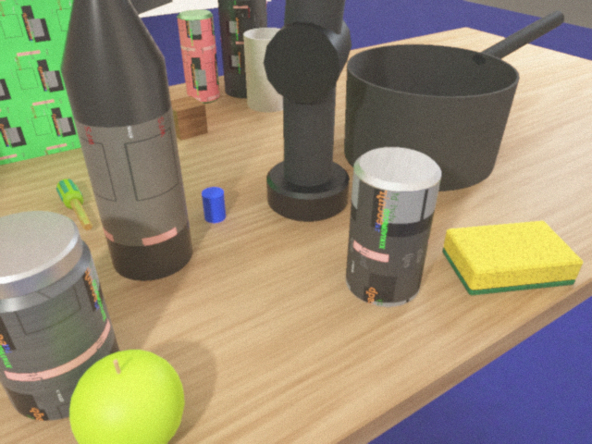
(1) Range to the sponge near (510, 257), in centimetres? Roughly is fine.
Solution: 44 centimetres.
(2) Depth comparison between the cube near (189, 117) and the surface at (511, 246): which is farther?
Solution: The cube near (189, 117).
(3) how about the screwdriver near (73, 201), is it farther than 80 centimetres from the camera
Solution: No.
